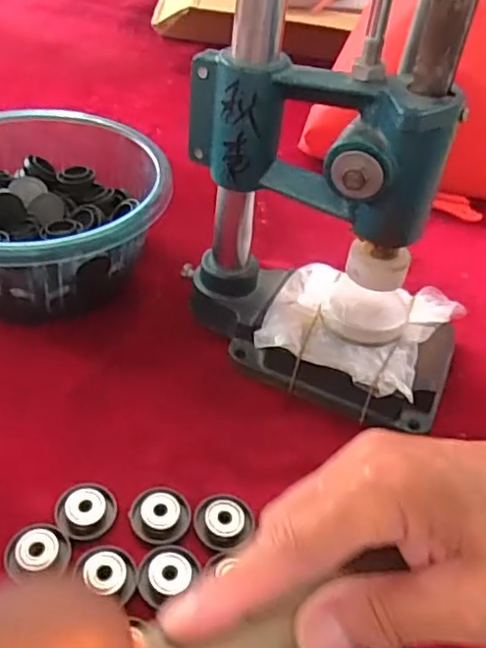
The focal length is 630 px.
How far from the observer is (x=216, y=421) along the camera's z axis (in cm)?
42.4

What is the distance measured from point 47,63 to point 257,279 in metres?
0.575

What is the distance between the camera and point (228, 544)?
36.0 cm

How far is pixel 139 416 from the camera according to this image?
0.414 metres

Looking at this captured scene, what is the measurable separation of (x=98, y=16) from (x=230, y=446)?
0.932 metres

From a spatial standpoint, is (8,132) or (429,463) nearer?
(429,463)

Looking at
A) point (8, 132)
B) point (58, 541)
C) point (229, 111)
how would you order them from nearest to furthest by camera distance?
point (58, 541) < point (229, 111) < point (8, 132)

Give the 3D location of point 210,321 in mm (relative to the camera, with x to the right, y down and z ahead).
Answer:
(-25, -3, 488)

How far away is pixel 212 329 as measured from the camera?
49.0cm

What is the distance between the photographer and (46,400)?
0.422 metres

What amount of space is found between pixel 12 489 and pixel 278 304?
21.9 cm

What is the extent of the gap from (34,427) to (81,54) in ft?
2.293

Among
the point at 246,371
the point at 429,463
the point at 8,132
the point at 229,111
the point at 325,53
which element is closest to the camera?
the point at 429,463

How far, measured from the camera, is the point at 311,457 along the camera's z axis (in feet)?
1.332

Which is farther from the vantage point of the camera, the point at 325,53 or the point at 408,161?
the point at 325,53

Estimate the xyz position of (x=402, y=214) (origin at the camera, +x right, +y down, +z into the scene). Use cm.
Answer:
(9.4, -6.5, 37.9)

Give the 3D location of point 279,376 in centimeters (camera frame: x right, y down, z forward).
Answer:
(2.5, 3.6, 45.5)

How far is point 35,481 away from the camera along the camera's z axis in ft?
1.240

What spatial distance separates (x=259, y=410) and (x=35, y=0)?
1028 mm

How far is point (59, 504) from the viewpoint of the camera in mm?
366

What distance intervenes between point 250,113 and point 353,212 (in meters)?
0.090

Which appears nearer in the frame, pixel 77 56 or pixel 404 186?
pixel 404 186

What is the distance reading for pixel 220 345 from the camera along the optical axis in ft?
1.582
